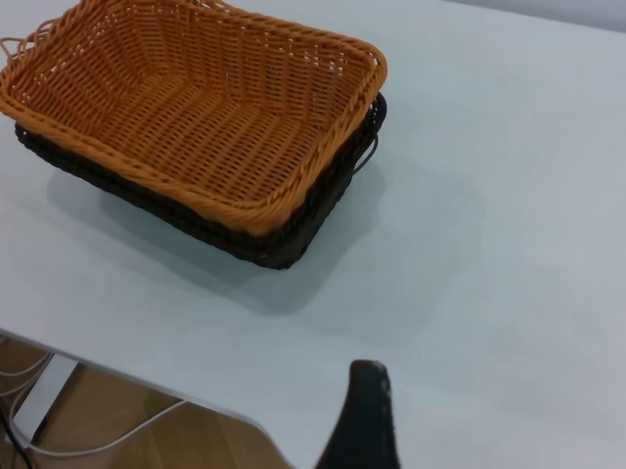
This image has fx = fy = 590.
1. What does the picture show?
It shows a woven orange-brown basket stacked on a dark one on a white table, with cables below the table's edge.
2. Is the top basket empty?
Yes, it's empty.
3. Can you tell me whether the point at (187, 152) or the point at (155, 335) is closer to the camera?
point at (155, 335)
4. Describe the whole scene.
An empty orange-brown woven basket sits on top of a dark one on a white table. The rest of the tabletop in view is mostly bare. Below the table edge, cables lie on a brown surface, and a dark, blurry shape sticks up at the bottom of the picture.
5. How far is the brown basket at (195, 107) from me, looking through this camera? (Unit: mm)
611
